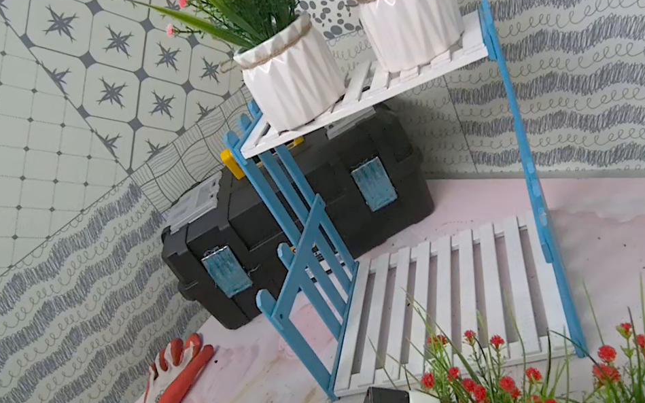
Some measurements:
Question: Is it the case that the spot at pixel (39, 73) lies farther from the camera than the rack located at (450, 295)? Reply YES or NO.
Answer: YES

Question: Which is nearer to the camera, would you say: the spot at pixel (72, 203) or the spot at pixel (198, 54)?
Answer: the spot at pixel (72, 203)

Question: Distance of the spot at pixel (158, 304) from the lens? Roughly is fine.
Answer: about 84 cm

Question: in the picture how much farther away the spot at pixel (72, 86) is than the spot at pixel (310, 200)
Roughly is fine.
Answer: about 13 cm

